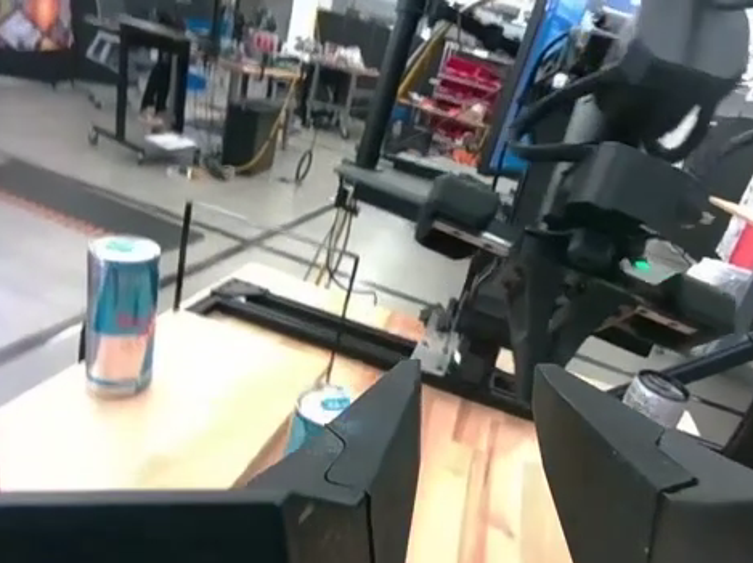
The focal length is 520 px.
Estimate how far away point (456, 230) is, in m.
0.301
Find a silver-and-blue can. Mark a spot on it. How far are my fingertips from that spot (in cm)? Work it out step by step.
Where the fingertips would meet: pixel (479, 384), depth ≈ 11.0 cm
Silver-and-blue can: pixel (321, 403), depth ≈ 39.0 cm
Ahead = object depth - fingertip depth = 39.0 - 11.0 = 28.0 cm
Right of the fingertips ≈ -9.2 cm
Down from the fingertips ≈ 6.3 cm
Straight-line distance = √(ahead² + right² + down²) = √(28.0² + (-9.2)² + 6.3²) = 30.1 cm
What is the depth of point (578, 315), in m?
0.286
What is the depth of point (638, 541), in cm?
6.4
